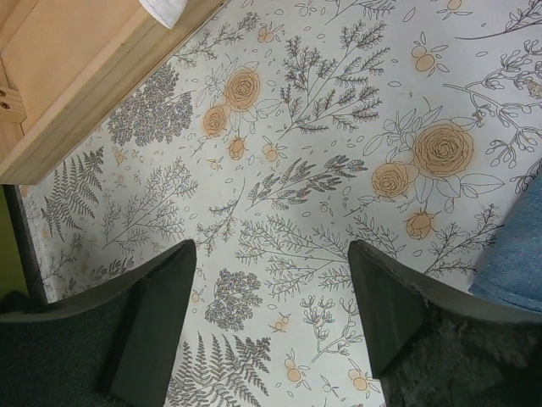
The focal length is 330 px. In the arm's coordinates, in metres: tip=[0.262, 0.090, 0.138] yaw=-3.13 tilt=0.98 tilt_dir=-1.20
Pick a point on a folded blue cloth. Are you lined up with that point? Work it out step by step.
Folded blue cloth: at (517, 264)
Where the gripper would land if lowered straight down: (350, 233)
Offset right in the image ≈ 0.107 m
Offset up in the image ≈ -0.015 m
Image right, in the arm's axes = (cos(yaw), sin(yaw)) = (cos(-3.13), sin(-3.13)) = (-1.000, -0.012)
Image up, in the arm's axes = (-sin(yaw), cos(yaw)) = (0.012, -1.000)
Move = offset right × image right + offset up × image up = 0.107 × (-1.000, -0.012) + (-0.015) × (0.012, -1.000) = (-0.107, 0.014) m
Goal = tip + move = (0.262, 0.090) + (-0.107, 0.014) = (0.155, 0.104) m
Distance to move = √((-0.107)² + 0.014²) = 0.108 m
Lined up (within 0.02 m)? 0.108 ≥ 0.02, so no
